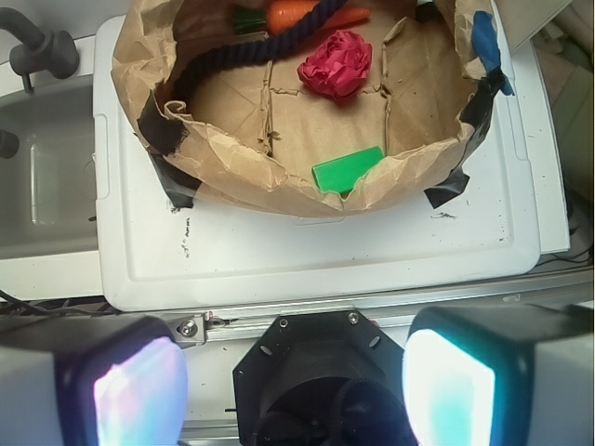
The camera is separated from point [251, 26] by 27.6 cm.
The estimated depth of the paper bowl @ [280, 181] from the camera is 15.9 cm.
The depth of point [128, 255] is 28.3 cm.
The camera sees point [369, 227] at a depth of 27.4 cm.
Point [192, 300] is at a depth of 27.8 cm.
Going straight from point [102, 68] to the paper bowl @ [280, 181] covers 26.3 cm.
